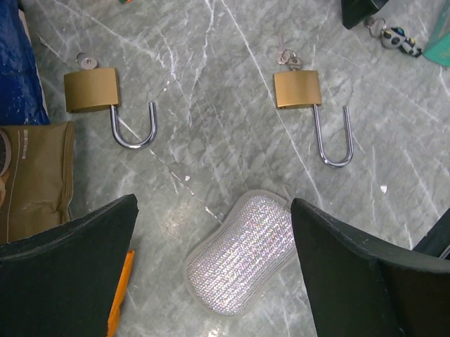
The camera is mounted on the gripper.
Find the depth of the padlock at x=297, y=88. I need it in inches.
13.5 inches
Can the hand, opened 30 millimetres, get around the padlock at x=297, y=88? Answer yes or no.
no
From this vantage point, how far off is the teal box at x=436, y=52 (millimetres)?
347 millimetres
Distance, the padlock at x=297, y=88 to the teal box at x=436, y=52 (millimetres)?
185 millimetres
